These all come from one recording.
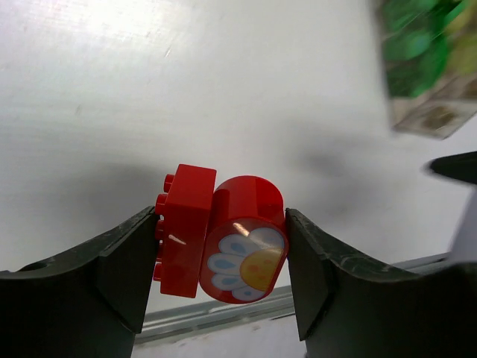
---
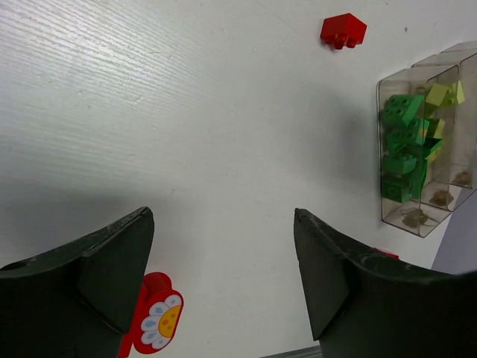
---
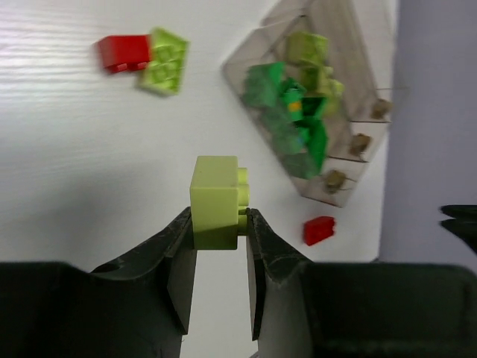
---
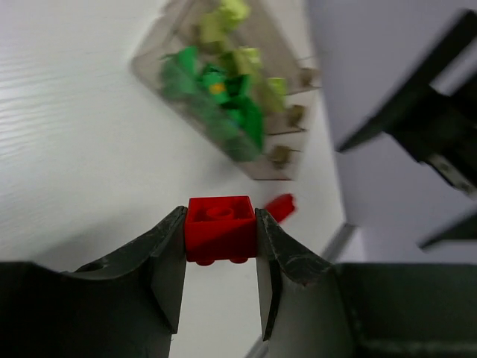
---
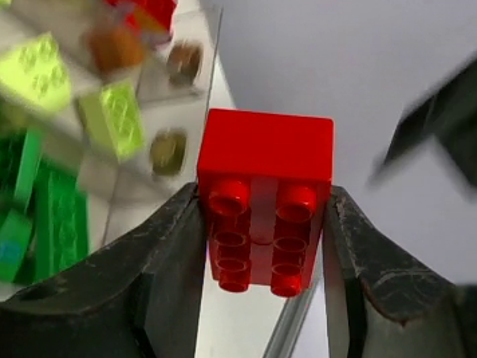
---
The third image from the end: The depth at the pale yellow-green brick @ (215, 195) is 0.12 meters.
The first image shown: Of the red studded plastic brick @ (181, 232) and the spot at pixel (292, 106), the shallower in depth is the red studded plastic brick @ (181, 232).
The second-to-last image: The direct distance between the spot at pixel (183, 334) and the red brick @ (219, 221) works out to 0.26 meters.
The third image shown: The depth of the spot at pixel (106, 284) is 0.04 meters.
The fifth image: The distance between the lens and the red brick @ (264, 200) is 0.13 meters.
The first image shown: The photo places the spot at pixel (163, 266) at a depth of 0.14 meters.
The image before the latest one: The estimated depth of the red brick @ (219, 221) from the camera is 0.13 meters.
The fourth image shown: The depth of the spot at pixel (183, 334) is 0.33 meters.
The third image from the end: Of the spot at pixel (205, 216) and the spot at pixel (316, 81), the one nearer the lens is the spot at pixel (205, 216).
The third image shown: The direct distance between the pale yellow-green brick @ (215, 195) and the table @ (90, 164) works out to 0.17 meters.
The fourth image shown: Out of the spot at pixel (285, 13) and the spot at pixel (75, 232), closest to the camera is the spot at pixel (75, 232).
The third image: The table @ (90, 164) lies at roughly 0.24 meters from the camera.
